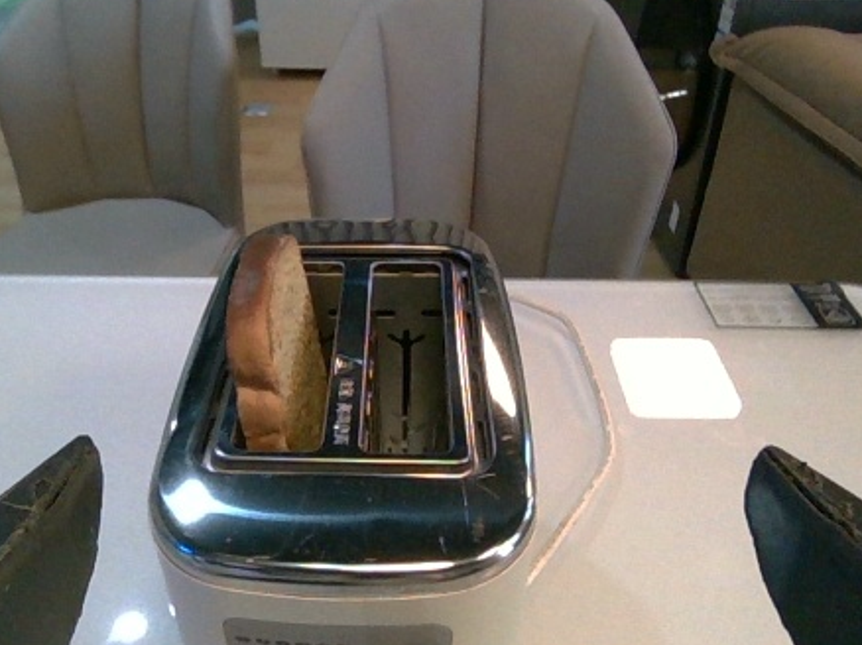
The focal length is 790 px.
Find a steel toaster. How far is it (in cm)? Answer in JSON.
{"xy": [347, 575], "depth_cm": 26.5}
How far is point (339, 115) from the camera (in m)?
1.053
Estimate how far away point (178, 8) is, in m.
1.346
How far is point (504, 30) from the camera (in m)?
1.094
